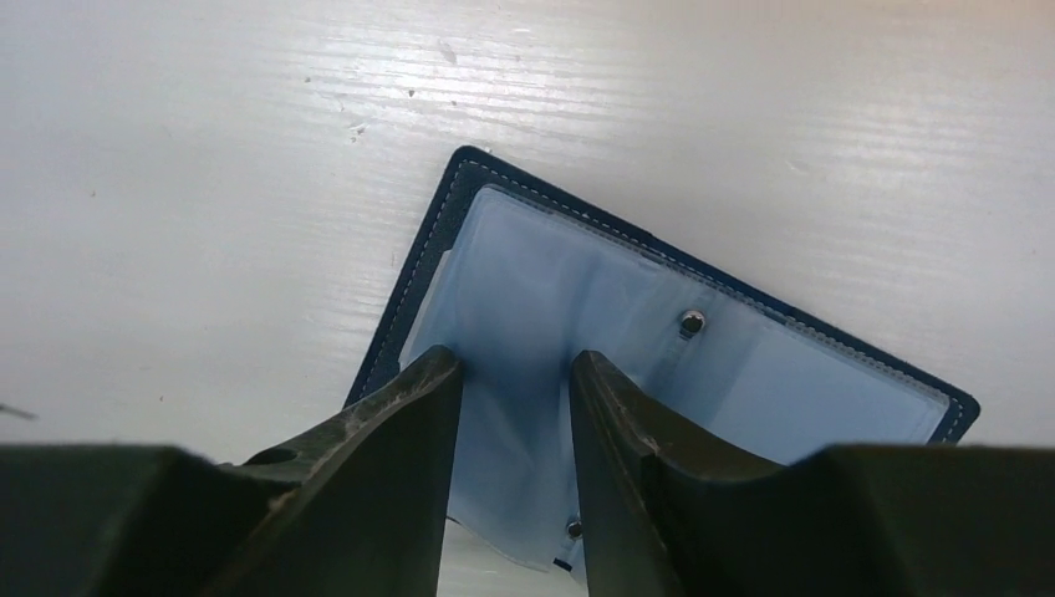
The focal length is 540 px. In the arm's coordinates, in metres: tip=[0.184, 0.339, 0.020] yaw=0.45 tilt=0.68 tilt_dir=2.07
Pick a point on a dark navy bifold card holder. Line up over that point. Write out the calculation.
Dark navy bifold card holder: at (536, 282)
Where the gripper would land: (514, 362)
Error right in the image ≈ 0.007 m
Error up in the image ≈ 0.023 m
Image right, in the arm's axes = (cos(yaw), sin(yaw)) = (cos(0.45), sin(0.45)) = (0.900, 0.435)
Image up, in the arm's axes = (-sin(yaw), cos(yaw)) = (-0.435, 0.900)
Move = error right × image right + error up × image up = 0.007 × (0.900, 0.435) + 0.023 × (-0.435, 0.900) = (-0.004, 0.024) m
Goal = tip + move = (0.184, 0.339) + (-0.004, 0.024) = (0.180, 0.363) m
Distance to move = √((-0.004)² + 0.024²) = 0.024 m
Lined up already (within 0.02 m)? 0.024 ≥ 0.02, so no
